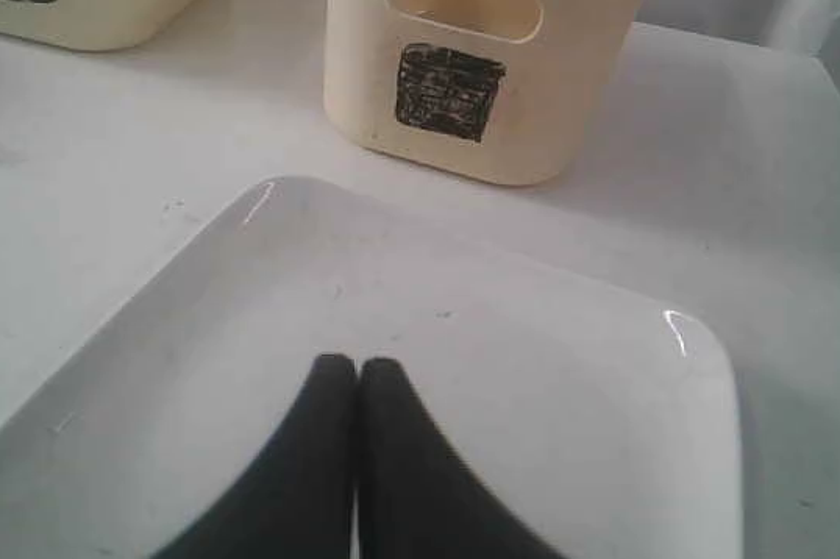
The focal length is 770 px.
Q: Determine the left-right offset of the plate at <174, 377> from the fingertips.
A: left: 0.075 metres
Q: How far in front of the end effector tip, along its axis, is the plate at <174, 377>?
A: roughly 0.182 metres
